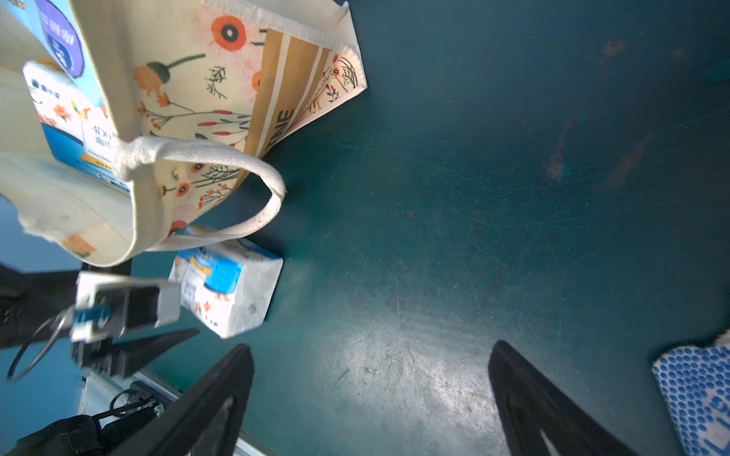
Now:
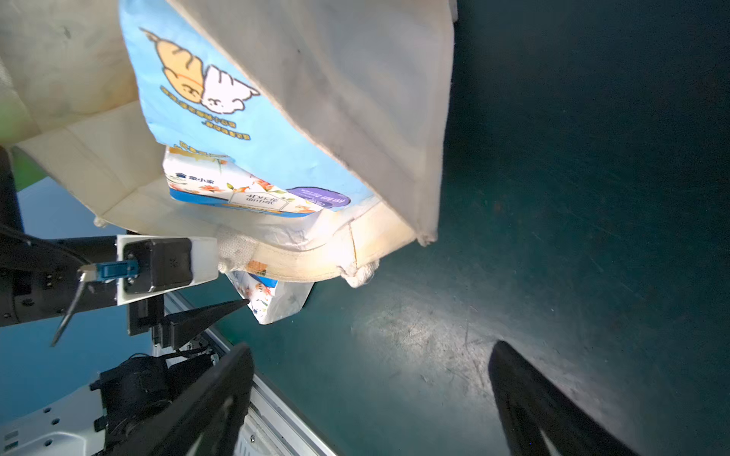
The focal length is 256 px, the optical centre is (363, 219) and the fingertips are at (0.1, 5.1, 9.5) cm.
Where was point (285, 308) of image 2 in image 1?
[246, 318]
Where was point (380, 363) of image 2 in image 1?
[331, 366]
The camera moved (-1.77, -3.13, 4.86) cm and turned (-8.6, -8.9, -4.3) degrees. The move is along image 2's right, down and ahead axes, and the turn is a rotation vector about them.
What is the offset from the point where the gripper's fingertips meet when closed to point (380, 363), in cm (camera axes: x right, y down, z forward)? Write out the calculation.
In image 1: (331, 366)
Lens distortion: small
Without the rotation = (331, 366) rotated by (8.6, 8.9, 4.3) degrees = (363, 316)
Parallax in y = 316 − 363 = -47 px
Pixels from centre = 316 − 219 = 97 px
Depth = (focal length × move down − pixels from centre × move ahead) / parallax = (256 × (-3.13) − 97 × 4.86) / (-47) = (-801.28 − 471.42) / (-47) = -1272.7 / (-47) = 27.1 cm
Right of the camera ≈ 1.8 cm
Down from the camera ≈ 14.3 cm
Offset = (right, down, depth) − fingertips = (1.8, 14.3, 27.1) − (0.1, 5.1, 9.5) = (1.7, 9.2, 17.6) cm
If I closed now, would that point be between the fingertips? no
